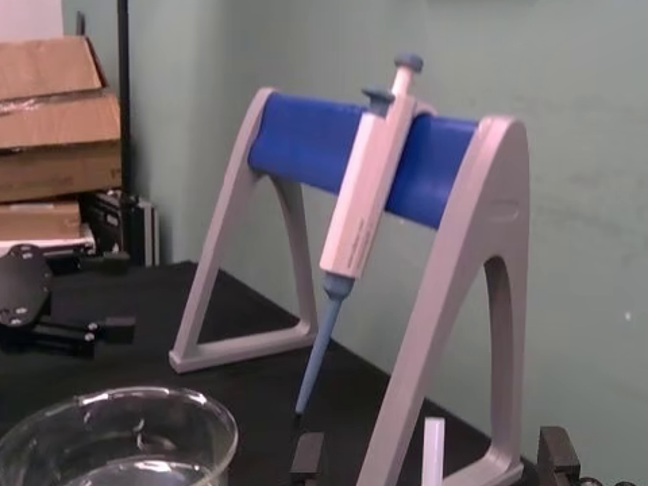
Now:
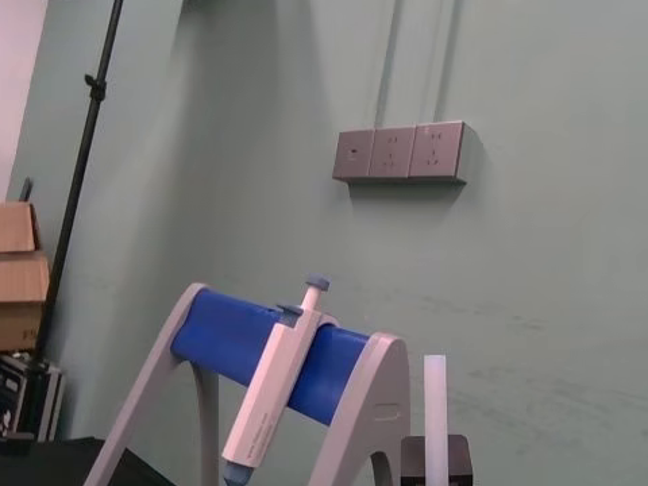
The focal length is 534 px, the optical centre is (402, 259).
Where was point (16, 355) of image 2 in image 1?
[110, 193]
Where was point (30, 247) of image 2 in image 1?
[97, 84]
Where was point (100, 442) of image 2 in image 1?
[196, 263]
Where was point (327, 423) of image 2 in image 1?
[435, 226]
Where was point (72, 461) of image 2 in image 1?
[170, 279]
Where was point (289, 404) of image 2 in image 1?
[387, 207]
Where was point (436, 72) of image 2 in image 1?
out of view
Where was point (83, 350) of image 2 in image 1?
[167, 184]
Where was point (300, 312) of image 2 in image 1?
[391, 98]
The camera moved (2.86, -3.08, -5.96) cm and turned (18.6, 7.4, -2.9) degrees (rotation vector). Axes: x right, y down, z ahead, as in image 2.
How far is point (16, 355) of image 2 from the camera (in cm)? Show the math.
Match in image 1: (110, 193)
Lens distortion: small
Corrected for the turn = (110, 193) rotated by (-18.6, -7.4, 2.9) degrees = (9, 352)
Parallax in x = 9 - 16 = -7 px, too small to triangulate
Estimated depth ≈ 163.5 cm
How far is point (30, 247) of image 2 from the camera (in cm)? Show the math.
Match in image 1: (97, 84)
Lens distortion: small
Corrected for the turn = (97, 84) rotated by (-18.6, -7.4, 2.9) degrees = (24, 240)
Parallax in y = 240 - 247 = -7 px, too small to triangulate
Estimated depth ≈ 166.0 cm
